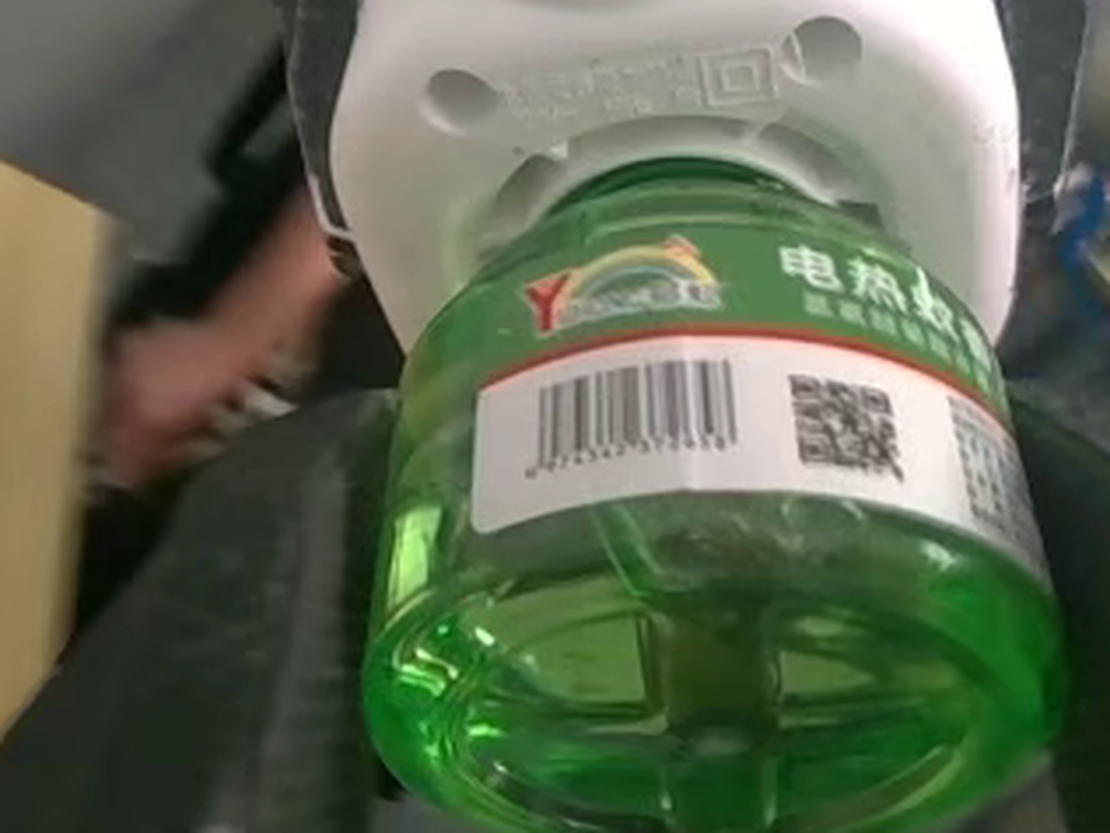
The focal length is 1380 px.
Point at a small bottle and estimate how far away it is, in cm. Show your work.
Position in the image: (716, 610)
Endpoints: (386, 512), (1027, 512)
Size in the image = 1027 - 386 = 641 px
True size ≈ 3.6 cm
Distance = focal length · true size / size in the image = 1380 · 3.6 / 641 = 7.8 cm
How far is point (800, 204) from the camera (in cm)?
8.4
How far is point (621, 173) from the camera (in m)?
0.10
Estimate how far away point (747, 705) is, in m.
0.08
